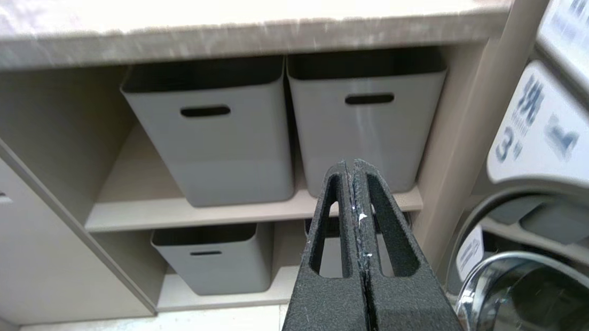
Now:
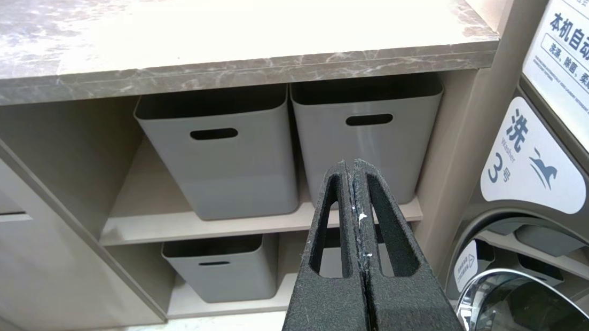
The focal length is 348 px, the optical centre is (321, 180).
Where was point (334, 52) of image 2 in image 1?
[333, 17]
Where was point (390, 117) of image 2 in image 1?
[391, 96]
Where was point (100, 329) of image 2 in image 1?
[87, 321]
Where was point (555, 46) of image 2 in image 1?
out of view
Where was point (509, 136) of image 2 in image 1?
[521, 107]
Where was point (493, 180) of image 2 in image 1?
[502, 158]
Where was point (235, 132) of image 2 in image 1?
[227, 109]
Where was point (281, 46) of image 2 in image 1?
[277, 10]
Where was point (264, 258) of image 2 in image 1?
[258, 248]
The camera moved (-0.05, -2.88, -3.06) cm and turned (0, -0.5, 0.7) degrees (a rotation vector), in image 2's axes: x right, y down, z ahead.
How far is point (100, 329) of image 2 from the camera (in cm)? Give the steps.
In image 1: (87, 321)
Lens distortion: small
With the camera's turn undone = (87, 321) rotated by (0, 0.5, -0.7) degrees = (93, 323)
Disparity in x = 93 - 100 = -7 px, too small to triangulate
Estimated depth ≈ 105.4 cm
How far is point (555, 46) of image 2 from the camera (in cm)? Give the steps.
In image 1: out of view, so can't triangulate
Estimated depth ≈ 30.5 cm
